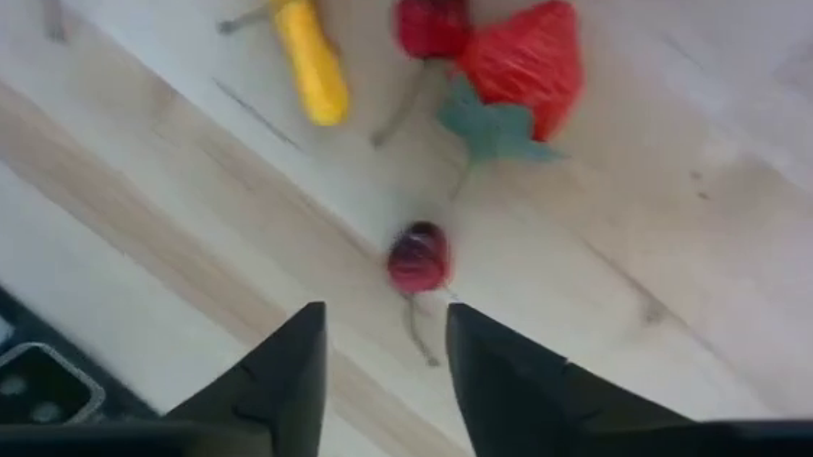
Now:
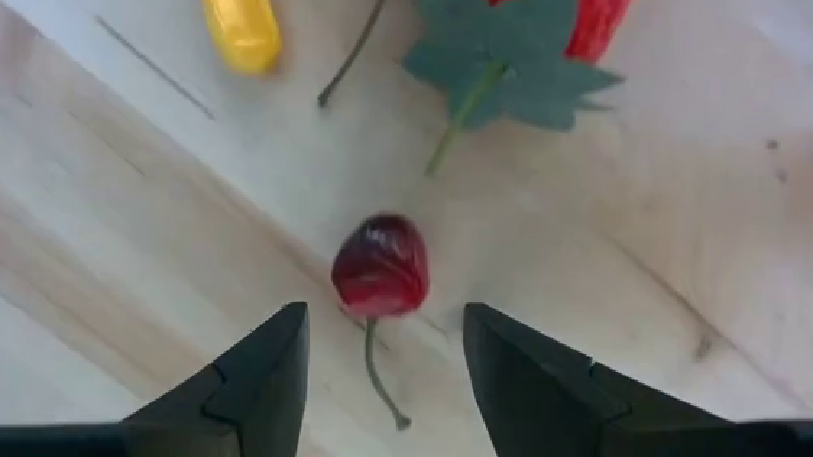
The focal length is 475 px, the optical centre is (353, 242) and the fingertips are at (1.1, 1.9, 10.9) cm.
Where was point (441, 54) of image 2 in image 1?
[458, 123]
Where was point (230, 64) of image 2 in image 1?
[312, 118]
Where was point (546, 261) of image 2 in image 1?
[536, 254]
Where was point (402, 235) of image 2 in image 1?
[434, 235]
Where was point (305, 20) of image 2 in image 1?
[365, 86]
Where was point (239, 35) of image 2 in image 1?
[320, 102]
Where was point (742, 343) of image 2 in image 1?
[680, 314]
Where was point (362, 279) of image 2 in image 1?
[404, 267]
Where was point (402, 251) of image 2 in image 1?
[432, 249]
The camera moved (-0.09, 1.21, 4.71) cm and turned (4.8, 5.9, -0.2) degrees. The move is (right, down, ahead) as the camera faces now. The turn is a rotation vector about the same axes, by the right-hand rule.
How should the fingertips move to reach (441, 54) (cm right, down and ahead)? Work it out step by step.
Same point in image 1: (458, 123)
Lens distortion: small
Corrected for the turn = (458, 123) rotated by (-4.8, -5.9, 0.2) degrees = (407, 166)
Parallax in y = 166 − 54 = 112 px
Pixels from centre = 166 − 242 = -76 px
Depth = (focal length × move down − pixels from centre × move ahead) / parallax = (475 × 1.21 − (-76) × 4.71) / 112 = (574.75 − (-357.96)) / 112 = 932.71 / 112 = 8.3 cm
Right of the camera = (x − centre x) × depth / focal length = (441 − 353) × 8.3 / 475 = 1.5 cm
Down from the camera = (y − centre y) × depth / focal length = (54 − 242) × 8.3 / 475 = -3.3 cm
From the fingertips = (right, down, depth) − fingertips = (1.5, -3.3, 8.3) − (1.1, 1.9, 10.9) = (0.4, -5.2, -2.6) cm
Would closing now pinch that exact spot? no
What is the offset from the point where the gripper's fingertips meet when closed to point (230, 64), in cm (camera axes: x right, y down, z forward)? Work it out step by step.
Same point in image 1: (312, 118)
Lens distortion: small
Corrected for the turn = (312, 118) rotated by (-4.8, -5.9, 0.2) degrees = (264, 158)
Parallax in y = 158 − 64 = 94 px
Pixels from centre = 158 − 242 = -84 px
Depth = (focal length × move down − pixels from centre × move ahead) / parallax = (475 × 1.21 − (-84) × 4.71) / 94 = (574.75 − (-395.64)) / 94 = 970.39 / 94 = 10.3 cm
Right of the camera = (x − centre x) × depth / focal length = (230 − 353) × 10.3 / 475 = -2.7 cm
Down from the camera = (y − centre y) × depth / focal length = (64 − 242) × 10.3 / 475 = -3.9 cm
From the fingertips = (right, down, depth) − fingertips = (-2.7, -3.9, 10.3) − (1.1, 1.9, 10.9) = (-3.8, -5.8, -0.6) cm
Would closing now pinch that exact spot? no
